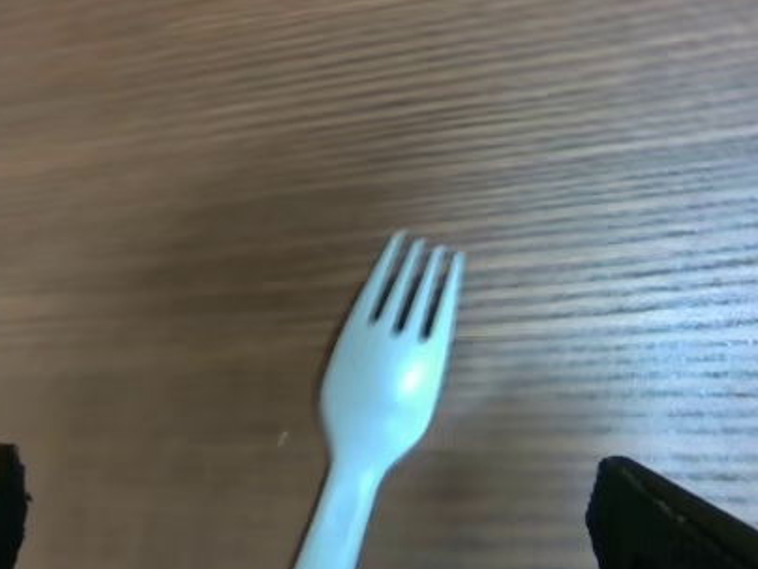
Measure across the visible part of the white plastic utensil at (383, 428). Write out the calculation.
True size ~ 2.5 cm
Edges: (322, 406), (417, 440)
Apparent size = sqrt((417 - 322)**2 + (440 - 406)**2) = 101 px
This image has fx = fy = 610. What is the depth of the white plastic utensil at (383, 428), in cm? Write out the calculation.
Distance = focal length * true size / apparent size = 610 * 2.5 / 101 = 15.1 cm
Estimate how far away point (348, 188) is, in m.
0.164
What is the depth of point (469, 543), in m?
0.147
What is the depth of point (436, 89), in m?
0.161
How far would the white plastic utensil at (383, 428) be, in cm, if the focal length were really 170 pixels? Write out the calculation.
Distance = focal length * true size / apparent size = 170 * 2.5 / 101 = 4.2 cm
